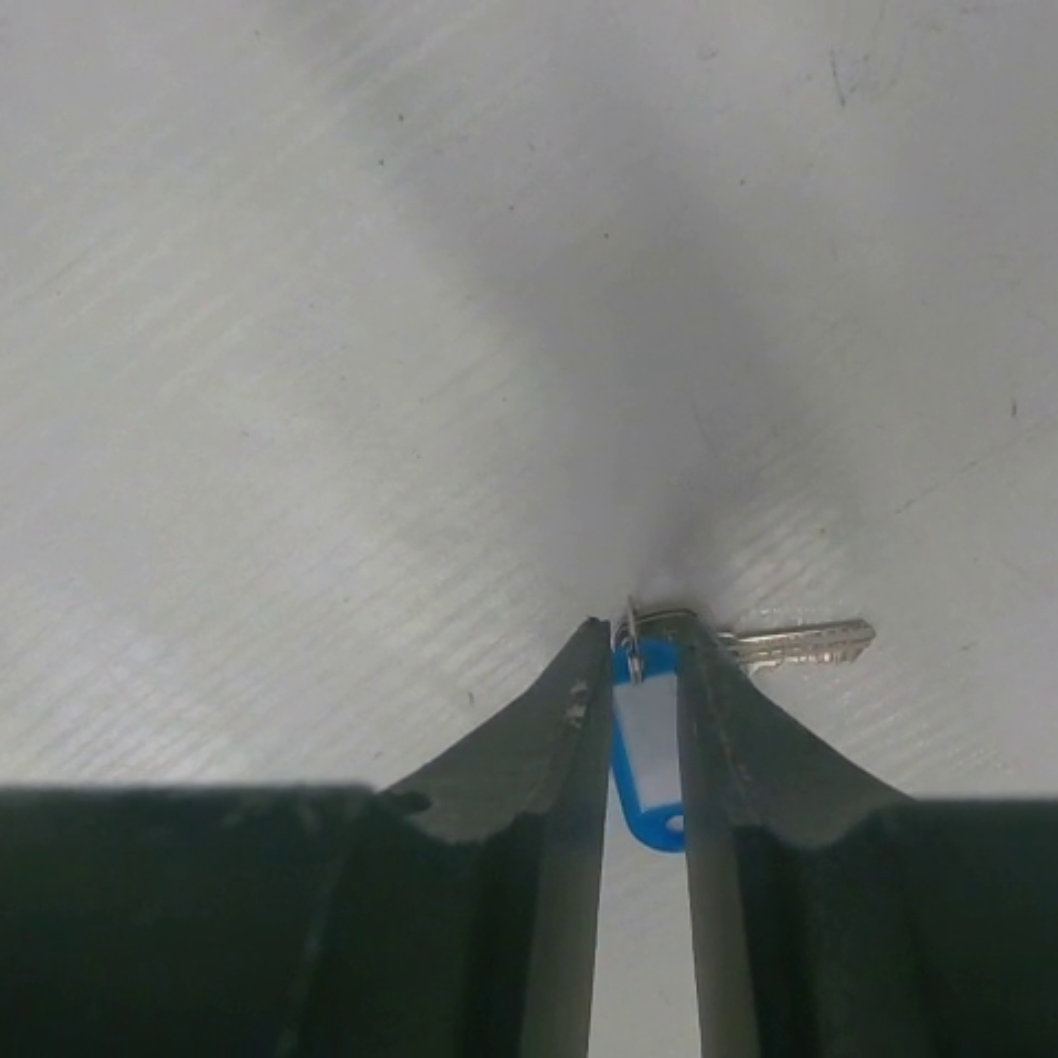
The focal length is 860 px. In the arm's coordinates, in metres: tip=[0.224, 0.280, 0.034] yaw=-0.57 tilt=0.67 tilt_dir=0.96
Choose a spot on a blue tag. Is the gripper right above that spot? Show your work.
Blue tag: pixel (644, 706)
Where the gripper would land: (640, 604)
Error right in the image ≈ 0.000 m
Error up in the image ≈ -0.022 m
Image right, in the arm's axes = (cos(yaw), sin(yaw)) = (cos(-0.57), sin(-0.57)) = (0.842, -0.540)
Image up, in the arm's axes = (-sin(yaw), cos(yaw)) = (0.540, 0.842)
Move = error right × image right + error up × image up = 0.000 × (0.842, -0.540) + (-0.022) × (0.540, 0.842) = (-0.012, -0.019) m
Target = tip + move = (0.224, 0.280) + (-0.012, -0.019) = (0.212, 0.261) m
Length of the move = √((-0.012)² + (-0.019)²) = 0.022 m
Lined up (within 0.02 m)? 0.022 ≥ 0.02, so no
